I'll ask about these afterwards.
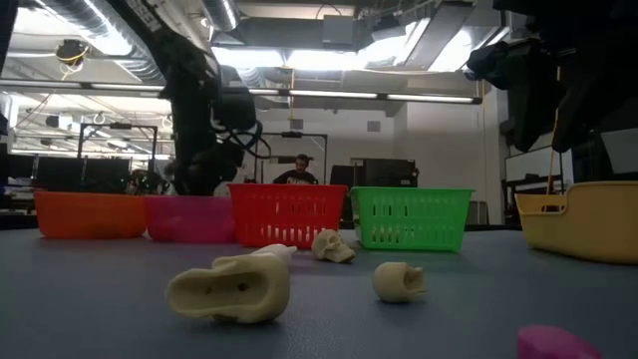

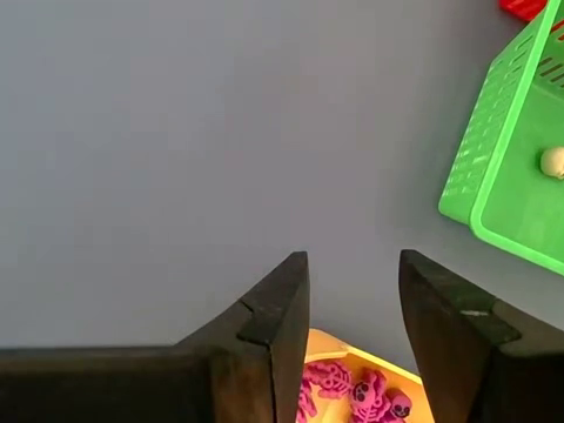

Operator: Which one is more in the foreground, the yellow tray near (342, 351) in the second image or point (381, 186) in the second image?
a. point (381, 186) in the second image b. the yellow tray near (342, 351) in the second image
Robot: b
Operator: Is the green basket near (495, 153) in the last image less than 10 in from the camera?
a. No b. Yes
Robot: b
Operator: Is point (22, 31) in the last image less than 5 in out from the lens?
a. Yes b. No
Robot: b
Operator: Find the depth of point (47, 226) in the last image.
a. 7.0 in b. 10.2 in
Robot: a
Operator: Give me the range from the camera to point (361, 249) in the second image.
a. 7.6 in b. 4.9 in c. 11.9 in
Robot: a
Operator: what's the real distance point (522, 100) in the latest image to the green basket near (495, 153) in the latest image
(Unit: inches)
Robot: 0.9 in
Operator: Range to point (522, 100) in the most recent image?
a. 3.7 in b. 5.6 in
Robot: b
